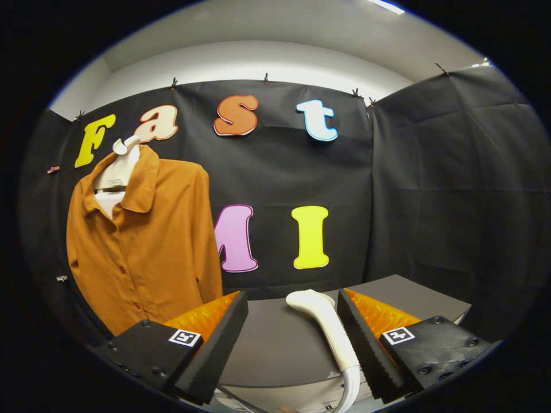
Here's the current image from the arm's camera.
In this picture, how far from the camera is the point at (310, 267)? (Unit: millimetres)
847 millimetres
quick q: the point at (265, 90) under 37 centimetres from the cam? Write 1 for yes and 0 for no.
0
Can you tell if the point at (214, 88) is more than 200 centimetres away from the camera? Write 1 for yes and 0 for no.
0
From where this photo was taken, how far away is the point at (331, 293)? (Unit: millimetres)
429 millimetres
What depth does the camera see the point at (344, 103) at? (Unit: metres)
0.923 metres
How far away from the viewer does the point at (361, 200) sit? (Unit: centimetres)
92.8 centimetres
